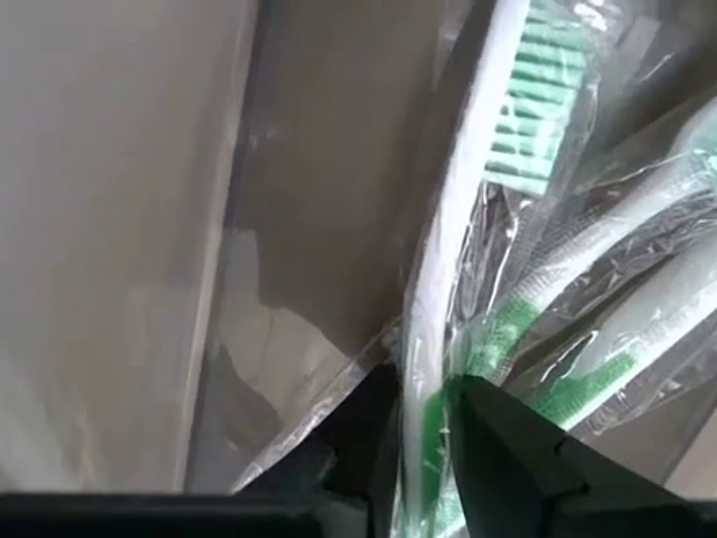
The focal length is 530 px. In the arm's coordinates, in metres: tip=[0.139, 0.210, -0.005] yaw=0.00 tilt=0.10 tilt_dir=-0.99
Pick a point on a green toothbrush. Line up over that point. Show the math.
Green toothbrush: pixel (427, 311)
Spot straight below the gripper: (425, 385)
Offset right in the image: about -0.001 m
Offset up in the image: about 0.019 m
Image right, in the arm's axes = (cos(yaw), sin(yaw)) = (cos(0.00), sin(0.00)) = (1.000, 0.000)
Image up, in the arm's axes = (-sin(yaw), cos(yaw)) = (0.000, 1.000)
Move = offset right * image right + offset up * image up = -0.001 * (1.000, 0.000) + 0.019 * (0.000, 1.000) = (-0.001, 0.019) m
New position = tip + move = (0.139, 0.210) + (-0.001, 0.019) = (0.138, 0.229) m
Length of the move = sqrt((-0.001)^2 + 0.019^2) = 0.019 m
Lined up already (within 0.02 m)? 0.019 < 0.02, so yes
